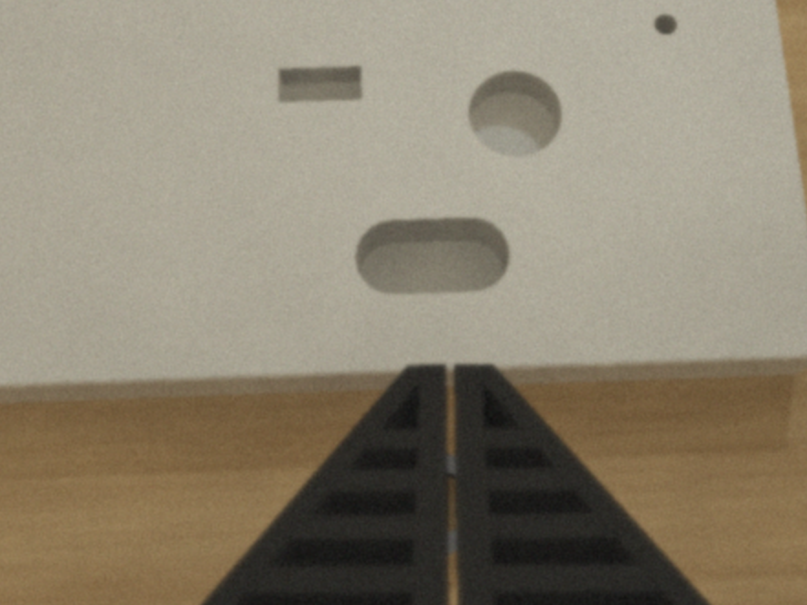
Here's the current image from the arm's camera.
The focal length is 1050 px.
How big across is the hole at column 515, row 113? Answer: About 0.7 inches
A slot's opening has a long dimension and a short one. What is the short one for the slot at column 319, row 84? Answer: About 0.3 inches
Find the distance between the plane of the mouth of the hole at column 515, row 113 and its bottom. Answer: About 0.4 inches
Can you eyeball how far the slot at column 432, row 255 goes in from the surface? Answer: About 0.5 inches
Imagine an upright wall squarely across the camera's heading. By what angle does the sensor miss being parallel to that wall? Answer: About 76 deg
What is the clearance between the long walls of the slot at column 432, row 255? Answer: About 0.5 inches
